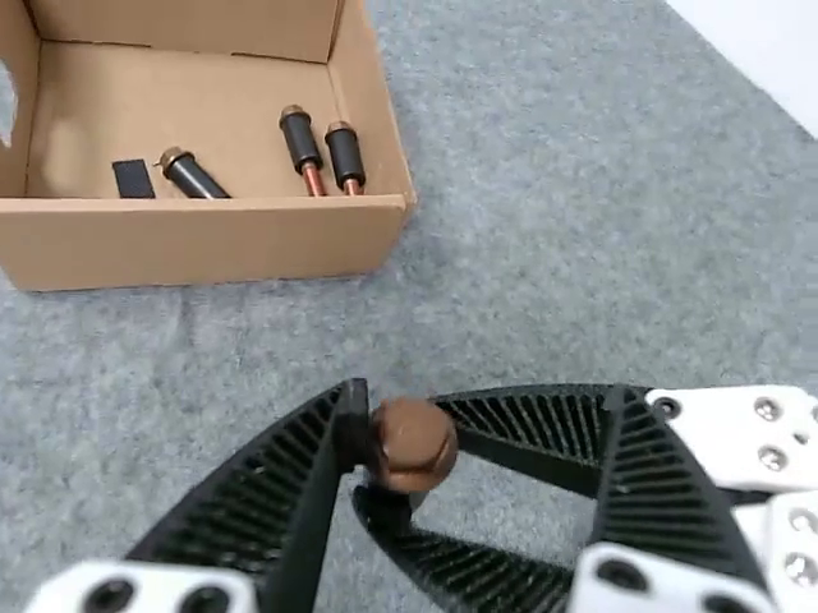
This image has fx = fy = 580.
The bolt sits 12.4 cm from the camera.
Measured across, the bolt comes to 1.8 cm.
